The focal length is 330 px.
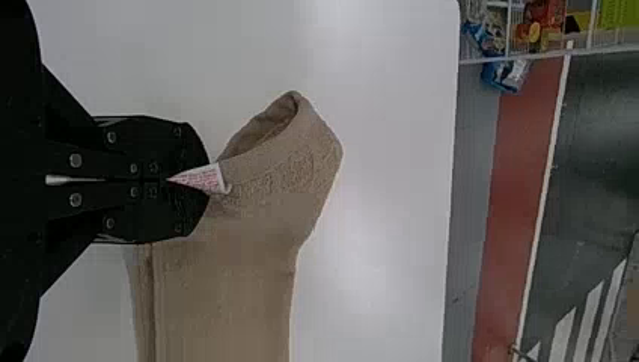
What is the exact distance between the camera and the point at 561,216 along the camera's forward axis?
10.166 feet

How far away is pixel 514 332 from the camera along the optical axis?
3118 millimetres

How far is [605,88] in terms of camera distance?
3.008m

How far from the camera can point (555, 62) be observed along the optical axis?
7.849ft

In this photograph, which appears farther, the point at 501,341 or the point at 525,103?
the point at 501,341

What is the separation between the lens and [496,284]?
2.682 metres

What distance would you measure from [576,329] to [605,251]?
1073 mm

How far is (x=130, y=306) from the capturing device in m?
0.314

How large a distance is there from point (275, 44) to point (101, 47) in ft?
0.502

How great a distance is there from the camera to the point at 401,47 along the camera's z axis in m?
0.430

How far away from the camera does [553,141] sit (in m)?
2.651

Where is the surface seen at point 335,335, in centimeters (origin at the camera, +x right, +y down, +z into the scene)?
(2.3, 23.3, 48.5)

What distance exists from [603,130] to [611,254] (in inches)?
84.81

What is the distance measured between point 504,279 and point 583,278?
6.672 feet

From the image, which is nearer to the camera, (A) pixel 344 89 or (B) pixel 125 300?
(B) pixel 125 300

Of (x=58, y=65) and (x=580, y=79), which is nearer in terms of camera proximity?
(x=58, y=65)

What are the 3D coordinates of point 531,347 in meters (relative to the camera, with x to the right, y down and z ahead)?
(2.252, 1.791, 3.440)
